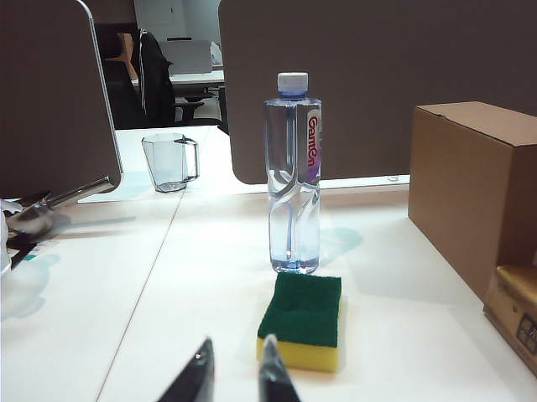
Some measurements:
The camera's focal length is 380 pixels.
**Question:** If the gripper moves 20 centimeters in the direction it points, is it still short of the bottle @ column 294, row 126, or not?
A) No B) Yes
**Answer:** B

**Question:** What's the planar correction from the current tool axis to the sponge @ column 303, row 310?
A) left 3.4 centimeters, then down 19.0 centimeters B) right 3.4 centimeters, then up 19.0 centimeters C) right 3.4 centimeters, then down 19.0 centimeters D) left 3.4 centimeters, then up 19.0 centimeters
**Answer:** C

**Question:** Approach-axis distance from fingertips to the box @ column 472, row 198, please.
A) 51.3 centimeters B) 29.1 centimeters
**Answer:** B

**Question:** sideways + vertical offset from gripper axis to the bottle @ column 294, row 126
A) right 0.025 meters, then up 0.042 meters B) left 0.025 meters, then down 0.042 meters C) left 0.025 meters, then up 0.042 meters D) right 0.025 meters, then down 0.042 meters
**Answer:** D

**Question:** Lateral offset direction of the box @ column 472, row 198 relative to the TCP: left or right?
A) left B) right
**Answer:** B

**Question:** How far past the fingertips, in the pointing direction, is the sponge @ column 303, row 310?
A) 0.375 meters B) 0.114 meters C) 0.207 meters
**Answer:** C

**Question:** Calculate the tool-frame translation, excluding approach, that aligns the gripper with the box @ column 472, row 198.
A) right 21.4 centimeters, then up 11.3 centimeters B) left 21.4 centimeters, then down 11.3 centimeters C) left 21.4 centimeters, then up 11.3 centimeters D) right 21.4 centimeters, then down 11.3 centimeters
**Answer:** D

